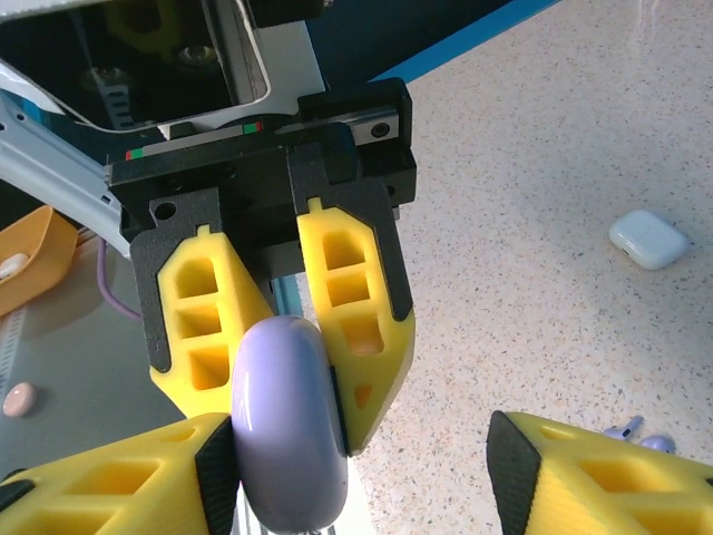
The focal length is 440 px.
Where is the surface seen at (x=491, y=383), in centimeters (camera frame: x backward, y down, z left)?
(-39.8, 10.2, -12.2)

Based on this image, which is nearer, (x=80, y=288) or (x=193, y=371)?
(x=193, y=371)

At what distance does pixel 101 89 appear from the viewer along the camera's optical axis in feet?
0.28

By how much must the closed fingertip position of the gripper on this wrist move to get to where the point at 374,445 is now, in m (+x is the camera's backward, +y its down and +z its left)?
(-0.316, 0.128, -0.014)

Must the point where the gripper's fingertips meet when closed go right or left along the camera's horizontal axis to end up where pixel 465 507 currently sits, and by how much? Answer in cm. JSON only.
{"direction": "right", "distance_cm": 8.6}

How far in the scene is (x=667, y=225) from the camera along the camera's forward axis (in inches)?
15.44

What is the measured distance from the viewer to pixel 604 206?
1.455ft

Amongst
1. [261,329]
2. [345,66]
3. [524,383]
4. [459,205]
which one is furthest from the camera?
[345,66]

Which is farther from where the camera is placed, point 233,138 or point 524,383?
point 524,383

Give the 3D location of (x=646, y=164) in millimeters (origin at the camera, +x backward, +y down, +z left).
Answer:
(-450, -112, -301)

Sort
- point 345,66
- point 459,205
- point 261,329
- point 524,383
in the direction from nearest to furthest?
point 261,329
point 524,383
point 459,205
point 345,66

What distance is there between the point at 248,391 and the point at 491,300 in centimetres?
38.7

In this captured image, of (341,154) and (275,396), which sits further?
(341,154)

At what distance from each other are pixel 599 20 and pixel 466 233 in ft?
1.22

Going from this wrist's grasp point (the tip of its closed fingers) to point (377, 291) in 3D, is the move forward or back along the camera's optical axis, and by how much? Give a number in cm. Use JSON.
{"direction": "forward", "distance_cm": 1.9}

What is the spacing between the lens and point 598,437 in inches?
2.95

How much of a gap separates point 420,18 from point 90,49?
0.72 metres

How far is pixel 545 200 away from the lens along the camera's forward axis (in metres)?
0.47

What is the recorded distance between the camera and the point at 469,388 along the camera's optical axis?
0.40m

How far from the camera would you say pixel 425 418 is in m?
0.41

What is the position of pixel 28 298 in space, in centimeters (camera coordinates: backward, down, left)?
(-74.6, 4.5, 57.0)

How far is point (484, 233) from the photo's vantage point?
48.3cm

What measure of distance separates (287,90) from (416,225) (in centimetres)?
40.5

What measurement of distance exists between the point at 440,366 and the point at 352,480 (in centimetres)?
13.5

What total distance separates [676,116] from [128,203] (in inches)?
21.70

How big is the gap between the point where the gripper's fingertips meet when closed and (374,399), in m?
0.01

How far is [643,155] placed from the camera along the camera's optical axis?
45.6 centimetres
